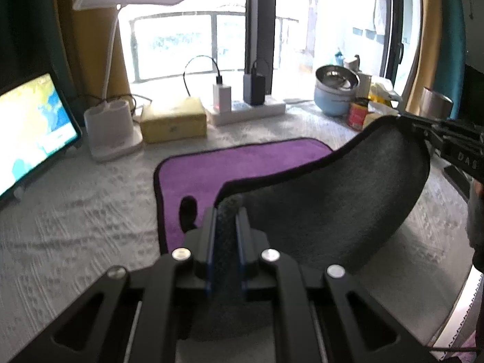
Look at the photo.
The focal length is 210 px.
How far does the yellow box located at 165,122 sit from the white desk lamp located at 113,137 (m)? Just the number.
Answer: 0.106
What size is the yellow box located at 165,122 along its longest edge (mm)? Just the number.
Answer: 117
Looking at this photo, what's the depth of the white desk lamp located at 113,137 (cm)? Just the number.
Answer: 35.3
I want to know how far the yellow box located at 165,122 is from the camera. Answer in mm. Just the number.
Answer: 355
